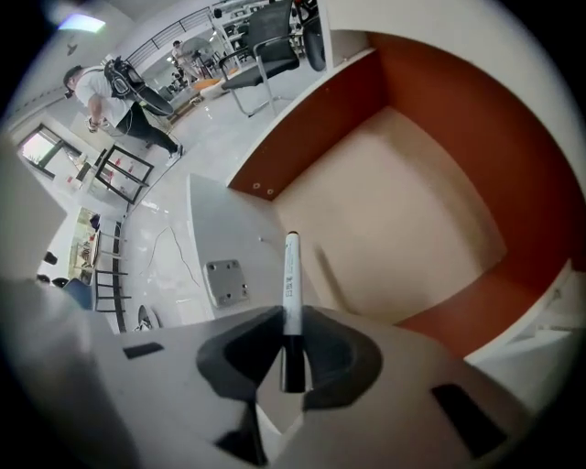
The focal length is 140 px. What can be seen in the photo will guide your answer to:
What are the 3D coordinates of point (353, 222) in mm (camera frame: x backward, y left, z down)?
(-178, -80, -21)

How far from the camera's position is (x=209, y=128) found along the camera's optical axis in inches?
50.33

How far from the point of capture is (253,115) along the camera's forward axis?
1.121 meters

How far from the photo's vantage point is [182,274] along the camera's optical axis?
0.773m

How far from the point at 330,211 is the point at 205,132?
1.984 meters

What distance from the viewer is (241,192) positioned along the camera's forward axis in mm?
202

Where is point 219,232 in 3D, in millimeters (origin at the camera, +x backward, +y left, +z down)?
(-141, 82, -6)

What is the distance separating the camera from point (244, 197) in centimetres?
20.3

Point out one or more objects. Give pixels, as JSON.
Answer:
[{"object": "pen", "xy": [290, 274]}, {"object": "open drawer", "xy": [439, 102]}]

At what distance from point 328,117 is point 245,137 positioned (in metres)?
1.207

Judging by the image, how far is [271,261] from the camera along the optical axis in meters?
0.173

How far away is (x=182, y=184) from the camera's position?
1.048 metres

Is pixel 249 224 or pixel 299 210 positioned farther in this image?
pixel 299 210

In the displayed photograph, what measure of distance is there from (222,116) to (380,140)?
2.067 meters

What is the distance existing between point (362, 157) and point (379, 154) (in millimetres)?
25

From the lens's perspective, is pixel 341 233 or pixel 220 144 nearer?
pixel 341 233

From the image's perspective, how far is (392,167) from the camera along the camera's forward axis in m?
0.150

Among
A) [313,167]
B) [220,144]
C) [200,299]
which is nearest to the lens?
[313,167]
